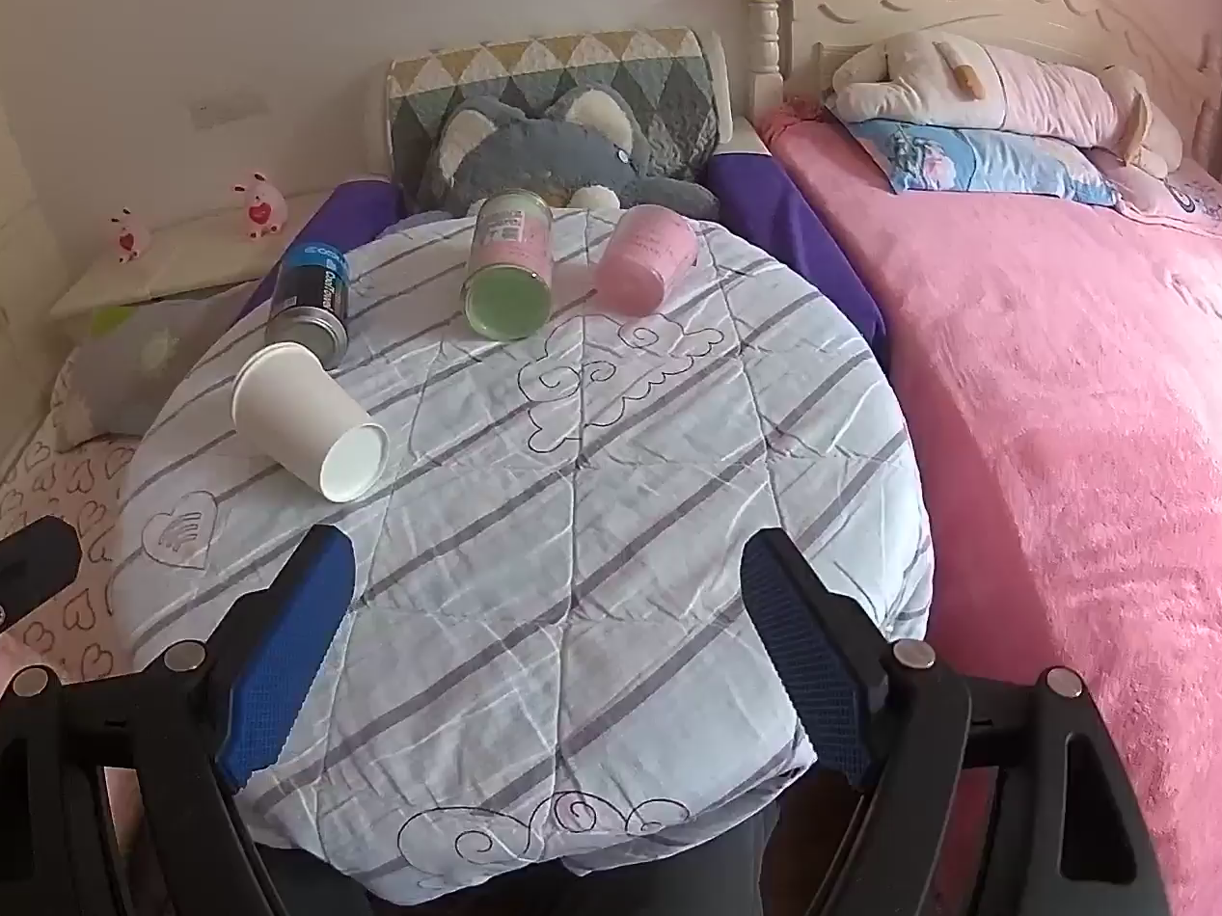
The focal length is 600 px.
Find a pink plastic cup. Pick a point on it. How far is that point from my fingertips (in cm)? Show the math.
Where the fingertips would meet: pixel (549, 546), depth ≈ 12.9 cm
Pink plastic cup: pixel (654, 244), depth ≈ 41.1 cm
Ahead = object depth - fingertip depth = 41.1 - 12.9 = 28.2 cm
Right of the fingertips ≈ 7.7 cm
Down from the fingertips ≈ -13.4 cm
Total distance = √(ahead² + right² + down²) = √(28.2² + 7.7² + (-13.4)²) = 32.2 cm
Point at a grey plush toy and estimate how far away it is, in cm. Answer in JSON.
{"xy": [580, 157], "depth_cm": 98.4}
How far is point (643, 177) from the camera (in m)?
1.01
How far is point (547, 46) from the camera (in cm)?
108.0
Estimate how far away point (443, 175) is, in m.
1.05
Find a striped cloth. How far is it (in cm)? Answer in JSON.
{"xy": [547, 675], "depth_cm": 24.0}
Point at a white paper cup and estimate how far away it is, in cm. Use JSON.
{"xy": [295, 410], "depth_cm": 32.1}
